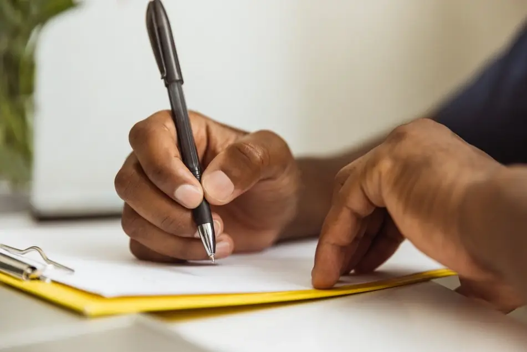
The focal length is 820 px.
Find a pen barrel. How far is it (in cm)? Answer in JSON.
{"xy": [183, 129], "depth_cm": 43.0}
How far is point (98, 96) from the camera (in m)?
0.605
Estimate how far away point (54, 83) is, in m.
0.594
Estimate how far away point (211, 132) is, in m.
0.474
